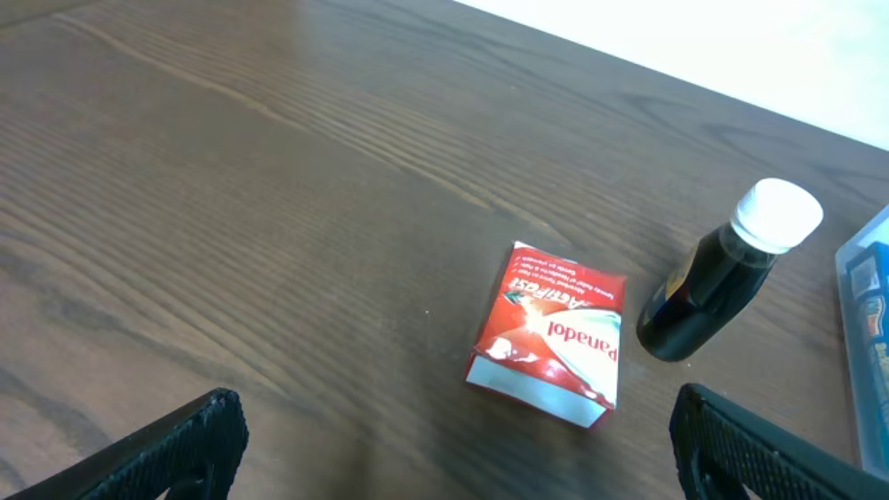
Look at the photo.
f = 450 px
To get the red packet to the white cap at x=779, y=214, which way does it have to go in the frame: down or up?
Up

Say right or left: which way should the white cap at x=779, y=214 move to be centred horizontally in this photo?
Left

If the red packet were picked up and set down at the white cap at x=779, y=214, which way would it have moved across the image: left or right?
Right

